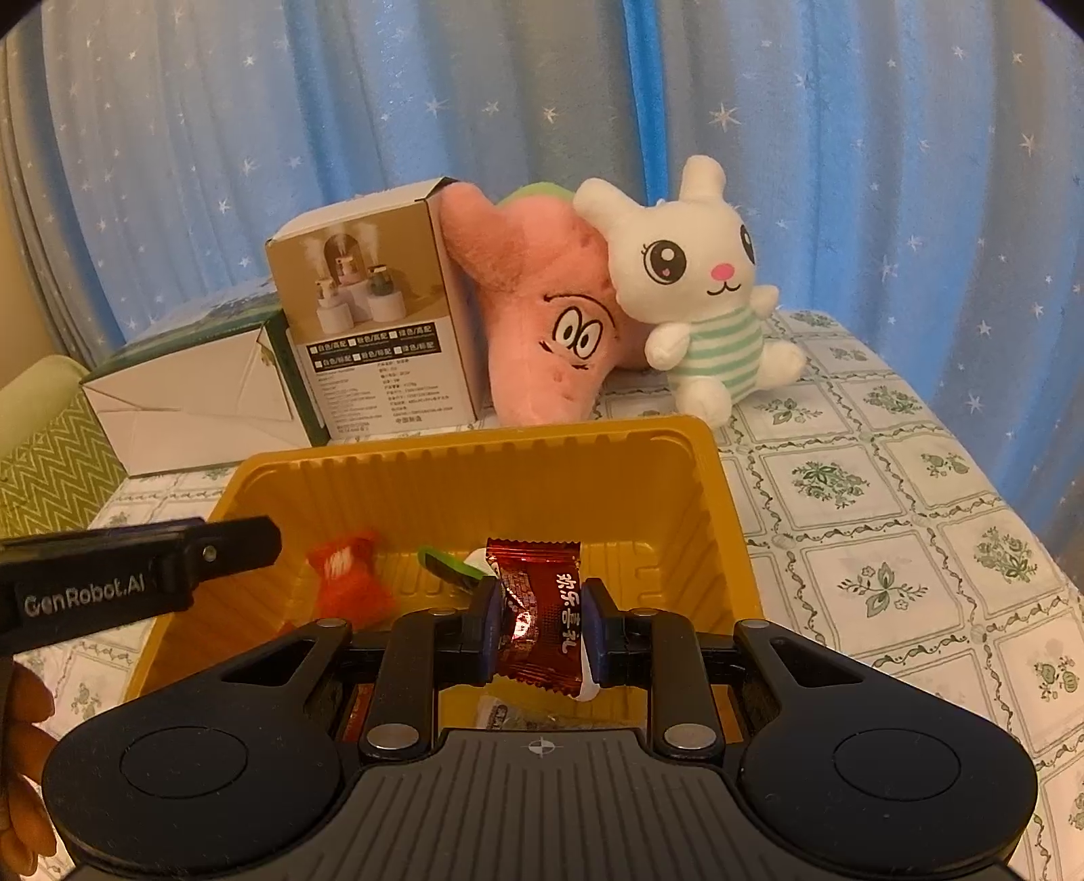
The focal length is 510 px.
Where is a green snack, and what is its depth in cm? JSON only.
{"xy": [434, 561], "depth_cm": 23.9}
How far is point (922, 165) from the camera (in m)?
0.381
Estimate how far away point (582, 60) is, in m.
0.371
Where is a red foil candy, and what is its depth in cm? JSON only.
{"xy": [540, 573], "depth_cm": 14.4}
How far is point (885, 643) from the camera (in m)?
0.201
